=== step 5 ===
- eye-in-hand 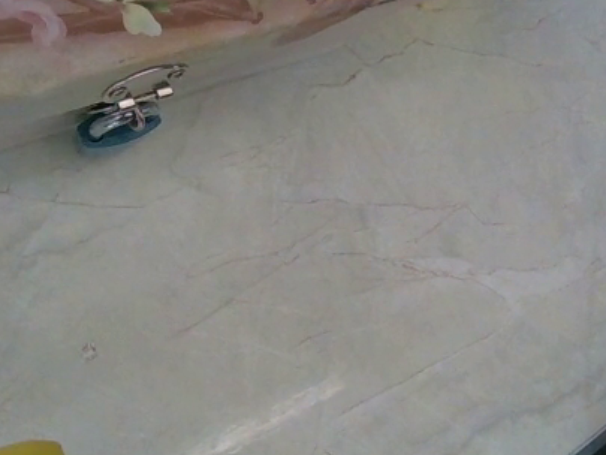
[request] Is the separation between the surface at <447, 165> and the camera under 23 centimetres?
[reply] no
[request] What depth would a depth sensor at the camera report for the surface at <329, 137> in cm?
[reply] The camera is separated from the surface at <329, 137> by 26.3 centimetres.
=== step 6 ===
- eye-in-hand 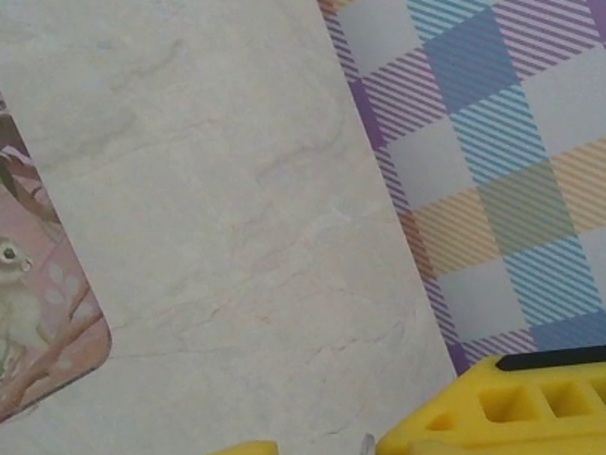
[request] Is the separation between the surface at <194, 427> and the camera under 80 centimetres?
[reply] yes
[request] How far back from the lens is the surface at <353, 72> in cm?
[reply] The distance between the lens and the surface at <353, 72> is 73.6 centimetres.
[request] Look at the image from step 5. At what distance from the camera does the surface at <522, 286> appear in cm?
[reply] The surface at <522, 286> is at a depth of 31.5 centimetres.
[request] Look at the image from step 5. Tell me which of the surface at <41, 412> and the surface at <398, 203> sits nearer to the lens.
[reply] Between the surface at <398, 203> and the surface at <41, 412>, the nearer to the camera turns out to be the surface at <41, 412>.
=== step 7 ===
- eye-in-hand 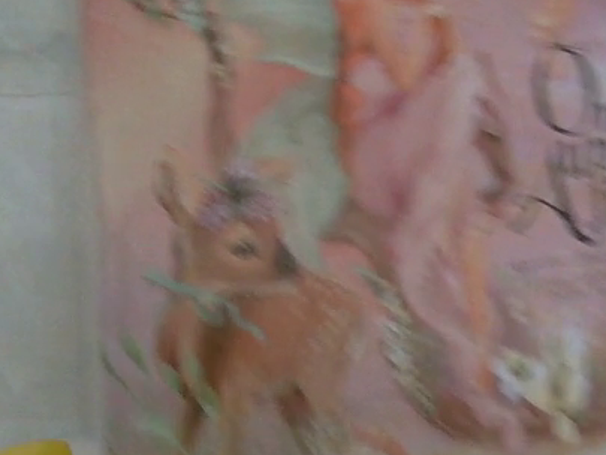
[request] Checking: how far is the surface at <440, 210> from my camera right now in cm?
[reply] The surface at <440, 210> lies at roughly 14.9 centimetres from the camera.
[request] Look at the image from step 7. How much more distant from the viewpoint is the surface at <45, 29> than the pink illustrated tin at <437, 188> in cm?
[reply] The distance from the camera to the surface at <45, 29> exceeds that to the pink illustrated tin at <437, 188> by 4.5 centimetres.
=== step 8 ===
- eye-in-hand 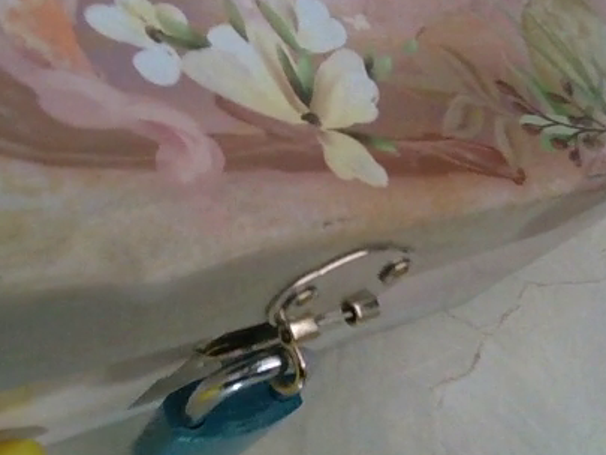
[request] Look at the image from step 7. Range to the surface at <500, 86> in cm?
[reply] Along the camera's viewing axis, the surface at <500, 86> is 16.1 centimetres out.
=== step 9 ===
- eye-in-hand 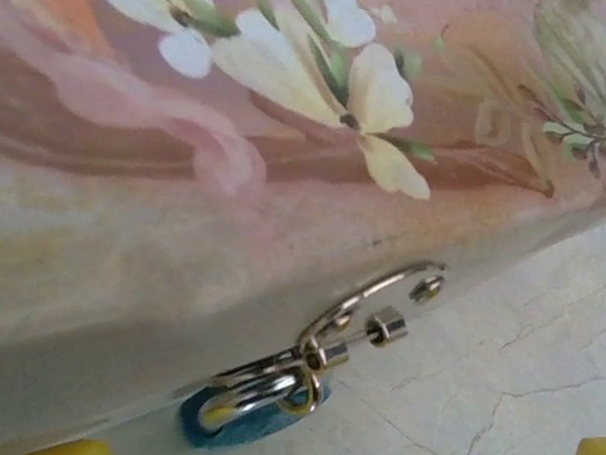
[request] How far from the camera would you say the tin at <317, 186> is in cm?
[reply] The image puts the tin at <317, 186> at a depth of 6.8 centimetres.
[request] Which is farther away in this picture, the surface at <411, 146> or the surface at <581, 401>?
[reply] Between the surface at <411, 146> and the surface at <581, 401>, the one lying at greater depth is the surface at <581, 401>.
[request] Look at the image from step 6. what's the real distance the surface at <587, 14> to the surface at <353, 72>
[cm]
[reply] The real-world distance between the surface at <587, 14> and the surface at <353, 72> is approximately 27.4 centimetres.
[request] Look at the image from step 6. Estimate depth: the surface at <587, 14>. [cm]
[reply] The surface at <587, 14> sits 57.6 centimetres from the camera.
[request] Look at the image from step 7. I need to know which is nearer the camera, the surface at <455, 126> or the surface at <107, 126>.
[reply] Out of the surface at <455, 126> and the surface at <107, 126>, closest to the camera is the surface at <107, 126>.
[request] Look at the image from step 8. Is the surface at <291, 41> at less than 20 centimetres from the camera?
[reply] yes
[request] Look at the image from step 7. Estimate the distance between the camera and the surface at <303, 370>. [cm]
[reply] The depth at the surface at <303, 370> is 13.0 centimetres.
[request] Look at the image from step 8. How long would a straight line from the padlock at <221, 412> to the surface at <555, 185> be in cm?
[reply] The 3D distance between the padlock at <221, 412> and the surface at <555, 185> comes to 6.5 centimetres.
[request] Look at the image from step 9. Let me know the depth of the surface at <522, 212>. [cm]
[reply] The z-distance from the camera to the surface at <522, 212> is 8.8 centimetres.
